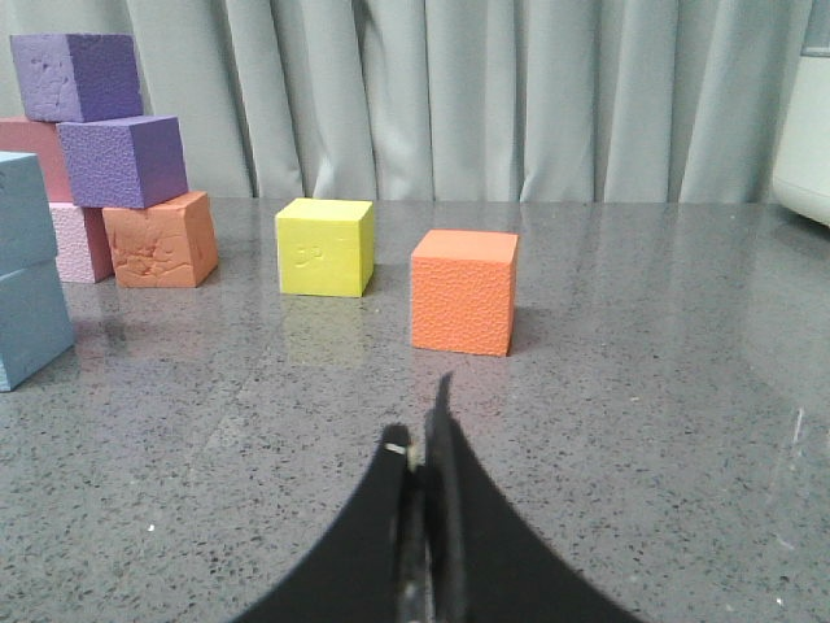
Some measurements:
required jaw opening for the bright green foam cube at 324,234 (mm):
71
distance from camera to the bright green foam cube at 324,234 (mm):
460
